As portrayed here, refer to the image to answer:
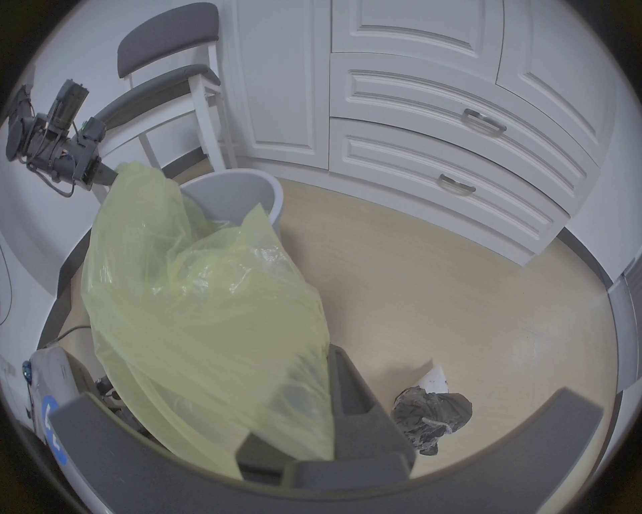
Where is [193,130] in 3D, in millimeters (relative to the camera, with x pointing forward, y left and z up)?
(794, 823, 815)

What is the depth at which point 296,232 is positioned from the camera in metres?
0.49

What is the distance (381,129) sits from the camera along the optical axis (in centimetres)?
38.5

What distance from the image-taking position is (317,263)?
1.396 ft

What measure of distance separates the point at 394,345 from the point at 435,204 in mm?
430

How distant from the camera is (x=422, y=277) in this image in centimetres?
39.5

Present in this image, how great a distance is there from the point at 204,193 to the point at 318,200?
40.0cm

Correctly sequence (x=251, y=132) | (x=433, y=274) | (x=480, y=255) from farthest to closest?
(x=251, y=132), (x=480, y=255), (x=433, y=274)

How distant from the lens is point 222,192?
0.26 m

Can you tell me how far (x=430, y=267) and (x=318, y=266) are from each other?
29.4 cm

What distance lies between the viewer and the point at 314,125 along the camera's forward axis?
1.509 feet

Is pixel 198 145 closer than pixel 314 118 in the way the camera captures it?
No

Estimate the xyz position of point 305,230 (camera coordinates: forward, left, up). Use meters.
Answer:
(0.497, 0.045, 0.078)

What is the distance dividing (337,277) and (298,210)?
28.1 centimetres

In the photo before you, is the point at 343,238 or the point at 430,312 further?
the point at 343,238

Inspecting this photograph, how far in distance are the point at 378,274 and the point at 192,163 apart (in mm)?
1294

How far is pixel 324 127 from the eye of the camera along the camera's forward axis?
1.490 ft

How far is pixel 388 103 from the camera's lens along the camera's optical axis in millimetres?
325

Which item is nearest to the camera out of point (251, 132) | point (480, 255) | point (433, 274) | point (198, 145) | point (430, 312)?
point (430, 312)

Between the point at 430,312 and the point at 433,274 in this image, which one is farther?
the point at 433,274

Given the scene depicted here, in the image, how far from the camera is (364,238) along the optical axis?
0.48 meters

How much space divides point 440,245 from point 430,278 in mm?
143

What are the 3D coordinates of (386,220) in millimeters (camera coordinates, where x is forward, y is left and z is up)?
(529, -211, 120)
